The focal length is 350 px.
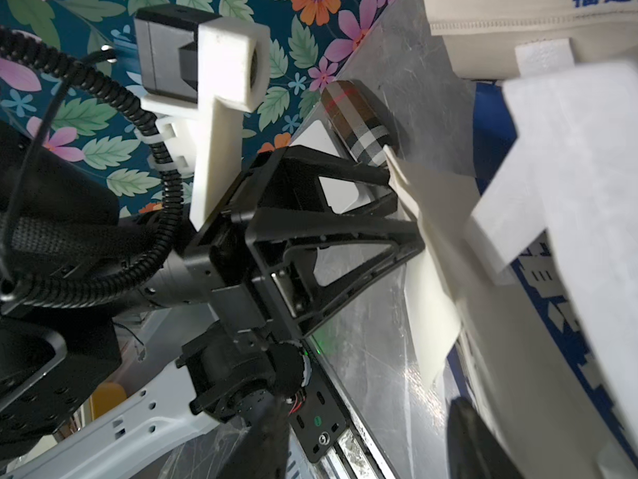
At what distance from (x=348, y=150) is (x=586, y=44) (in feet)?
1.070

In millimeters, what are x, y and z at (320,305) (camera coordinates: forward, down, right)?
(179, 30, 2)

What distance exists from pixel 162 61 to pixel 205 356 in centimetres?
29.1

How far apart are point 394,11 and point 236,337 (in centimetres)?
51.4

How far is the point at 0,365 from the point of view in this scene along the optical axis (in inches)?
7.57

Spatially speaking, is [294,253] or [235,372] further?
[235,372]

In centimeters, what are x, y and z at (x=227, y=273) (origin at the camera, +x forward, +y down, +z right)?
(16.1, 1.3, -3.9)

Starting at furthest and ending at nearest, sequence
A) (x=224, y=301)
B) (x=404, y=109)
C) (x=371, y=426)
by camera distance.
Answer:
(x=404, y=109), (x=371, y=426), (x=224, y=301)

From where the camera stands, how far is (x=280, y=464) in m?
0.105

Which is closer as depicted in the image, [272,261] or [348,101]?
[272,261]

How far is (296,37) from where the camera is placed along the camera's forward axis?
54.7cm

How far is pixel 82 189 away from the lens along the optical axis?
0.596ft

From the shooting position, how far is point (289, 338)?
0.181m

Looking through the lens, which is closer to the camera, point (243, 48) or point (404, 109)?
point (243, 48)

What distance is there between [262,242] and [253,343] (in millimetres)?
54

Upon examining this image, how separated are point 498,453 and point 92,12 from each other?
1.767 ft

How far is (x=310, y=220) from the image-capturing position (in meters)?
0.161

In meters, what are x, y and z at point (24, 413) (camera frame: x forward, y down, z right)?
(0.209, 0.084, -0.153)

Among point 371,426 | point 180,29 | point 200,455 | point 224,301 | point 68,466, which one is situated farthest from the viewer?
point 200,455

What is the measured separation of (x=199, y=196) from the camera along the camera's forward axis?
0.546 feet

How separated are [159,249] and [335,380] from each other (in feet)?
1.065

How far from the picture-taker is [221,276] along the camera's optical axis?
158mm

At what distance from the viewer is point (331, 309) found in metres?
0.183
